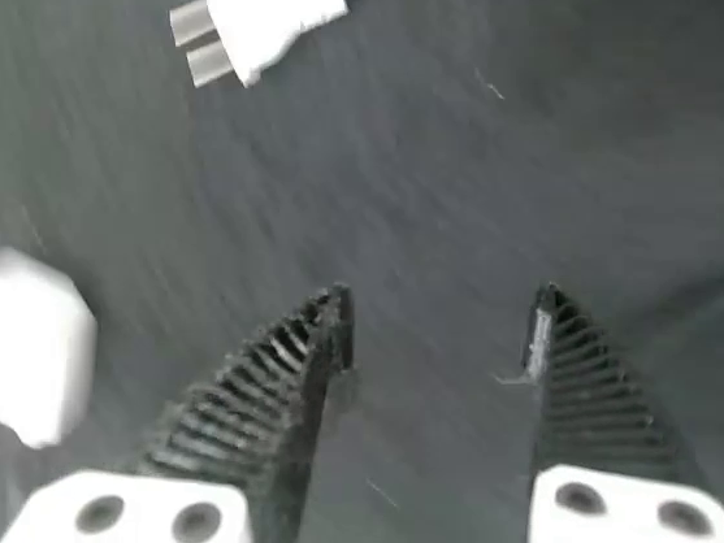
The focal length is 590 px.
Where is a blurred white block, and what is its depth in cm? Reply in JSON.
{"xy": [34, 344], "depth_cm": 20.6}
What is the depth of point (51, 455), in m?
0.248
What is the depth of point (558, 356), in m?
0.103
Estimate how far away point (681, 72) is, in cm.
16.6
